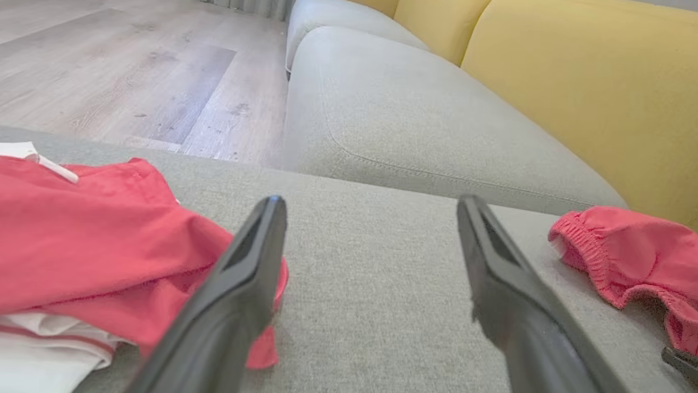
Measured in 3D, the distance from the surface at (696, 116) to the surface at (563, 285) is 56.7 cm.
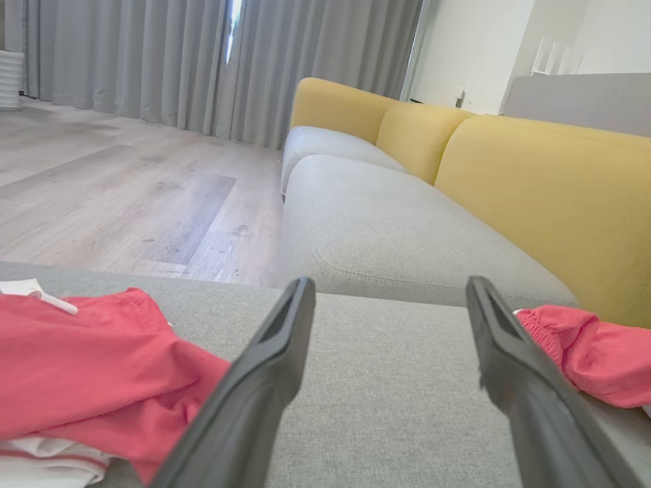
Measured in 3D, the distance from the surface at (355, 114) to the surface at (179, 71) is 155.9 cm.
